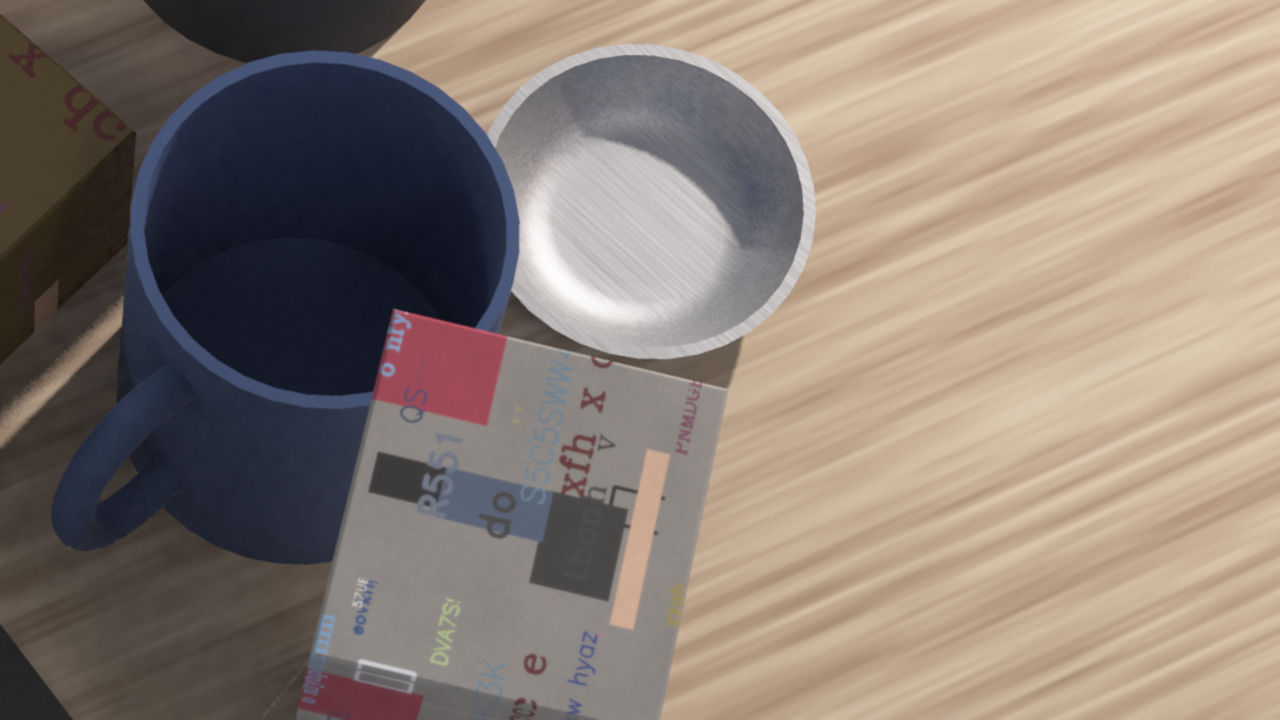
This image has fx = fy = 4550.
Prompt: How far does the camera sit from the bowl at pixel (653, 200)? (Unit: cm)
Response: 114.8 centimeters

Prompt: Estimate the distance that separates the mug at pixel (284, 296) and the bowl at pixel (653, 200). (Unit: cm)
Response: 9.7 centimeters

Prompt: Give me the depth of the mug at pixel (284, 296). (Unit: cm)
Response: 112.5 centimeters

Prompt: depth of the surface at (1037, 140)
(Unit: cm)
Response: 117.4 centimeters

